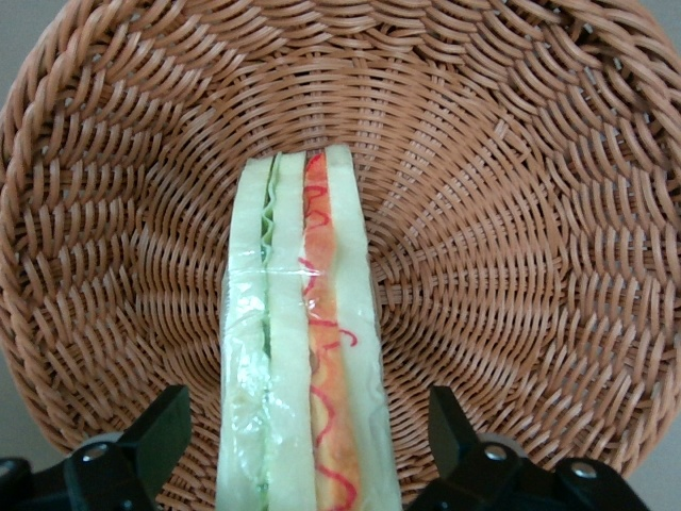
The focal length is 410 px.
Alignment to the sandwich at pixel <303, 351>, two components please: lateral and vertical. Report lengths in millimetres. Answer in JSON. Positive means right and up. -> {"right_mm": 0, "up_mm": 31}
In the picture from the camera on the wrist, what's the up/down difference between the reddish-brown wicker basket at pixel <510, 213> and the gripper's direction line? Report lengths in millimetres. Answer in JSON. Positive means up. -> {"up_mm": 69}
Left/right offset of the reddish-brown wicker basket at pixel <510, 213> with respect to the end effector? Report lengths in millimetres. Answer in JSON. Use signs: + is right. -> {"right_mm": 92}
